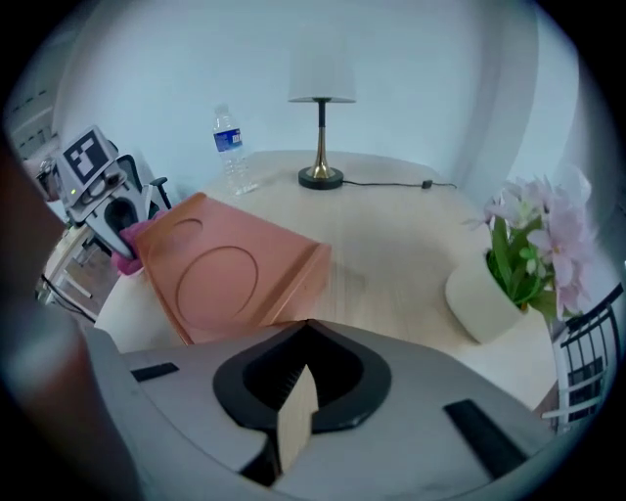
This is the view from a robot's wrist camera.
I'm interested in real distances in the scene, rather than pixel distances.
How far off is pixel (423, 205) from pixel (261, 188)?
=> Straight-line distance, pixel (261, 188) to pixel (423, 205): 448 mm.
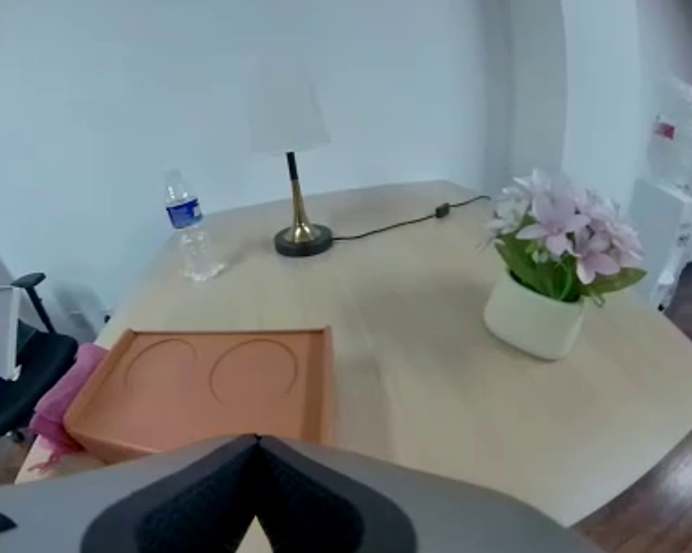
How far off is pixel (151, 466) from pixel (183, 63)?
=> Straight-line distance, pixel (183, 63) to pixel (151, 466): 1062 mm.
